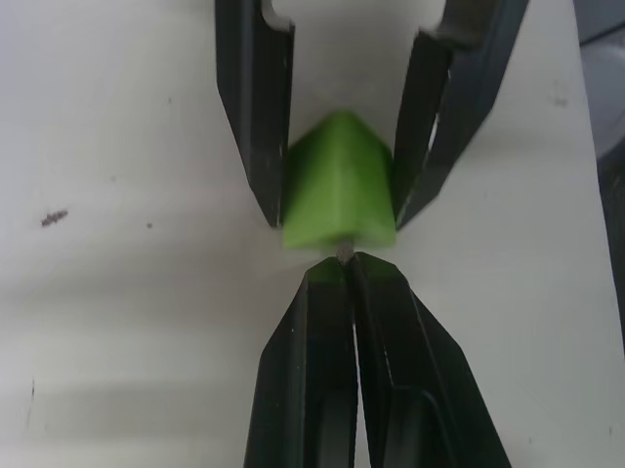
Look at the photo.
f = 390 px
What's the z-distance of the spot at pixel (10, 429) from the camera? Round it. 10 cm
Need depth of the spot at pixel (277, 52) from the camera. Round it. 7 cm
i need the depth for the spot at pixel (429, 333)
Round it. 7 cm
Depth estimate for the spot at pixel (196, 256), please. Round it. 10 cm
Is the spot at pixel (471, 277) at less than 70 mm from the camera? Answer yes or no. No
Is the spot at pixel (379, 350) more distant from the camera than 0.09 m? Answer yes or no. No
